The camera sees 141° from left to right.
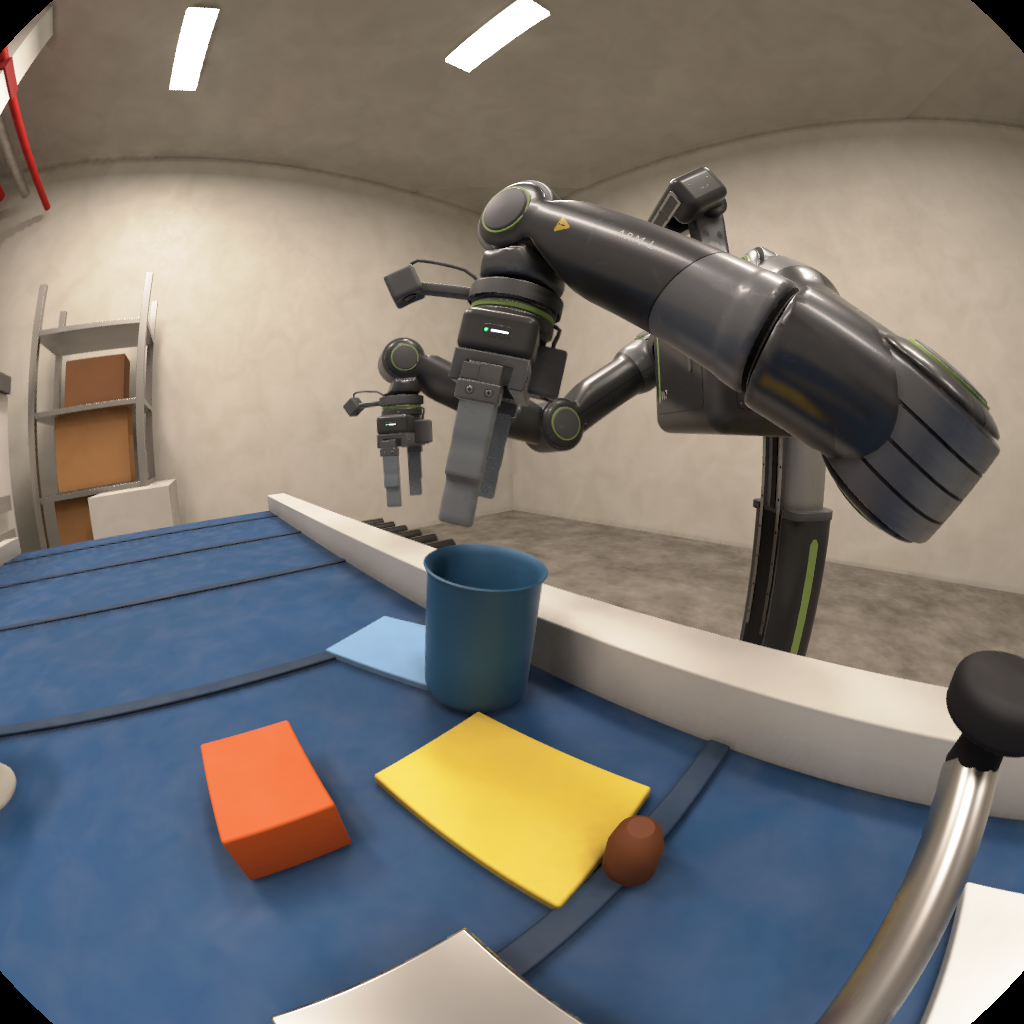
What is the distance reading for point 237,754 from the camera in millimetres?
164

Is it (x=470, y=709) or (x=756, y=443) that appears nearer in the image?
(x=470, y=709)

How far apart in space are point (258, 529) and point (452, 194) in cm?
526.3

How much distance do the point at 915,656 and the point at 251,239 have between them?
20.075ft

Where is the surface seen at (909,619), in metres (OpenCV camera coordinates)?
(2.522, 0.682, 1.703)

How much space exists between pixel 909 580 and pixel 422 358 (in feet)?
12.69

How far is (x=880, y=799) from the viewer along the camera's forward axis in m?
0.13

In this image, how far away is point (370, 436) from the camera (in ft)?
14.09

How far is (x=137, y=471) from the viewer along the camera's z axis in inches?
103.96

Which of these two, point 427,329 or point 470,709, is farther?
point 427,329

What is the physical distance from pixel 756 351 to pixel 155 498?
2959mm

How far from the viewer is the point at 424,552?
515 mm

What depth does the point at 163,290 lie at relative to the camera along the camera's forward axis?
248.8cm

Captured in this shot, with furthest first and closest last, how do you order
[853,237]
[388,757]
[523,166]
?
[523,166]
[853,237]
[388,757]

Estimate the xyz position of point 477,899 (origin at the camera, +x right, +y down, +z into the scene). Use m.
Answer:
(-0.015, 0.171, 0.126)

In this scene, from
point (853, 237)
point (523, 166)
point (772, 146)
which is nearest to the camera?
point (853, 237)

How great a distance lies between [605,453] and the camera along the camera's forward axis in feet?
15.18

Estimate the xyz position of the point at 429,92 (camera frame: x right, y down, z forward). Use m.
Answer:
(-0.730, -3.713, 2.267)

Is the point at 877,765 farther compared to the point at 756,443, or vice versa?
the point at 756,443

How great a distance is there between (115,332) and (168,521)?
1.61 meters

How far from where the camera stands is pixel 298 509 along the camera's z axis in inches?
34.59

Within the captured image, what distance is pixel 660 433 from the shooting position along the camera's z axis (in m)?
4.08

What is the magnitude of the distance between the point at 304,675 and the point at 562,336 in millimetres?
5109
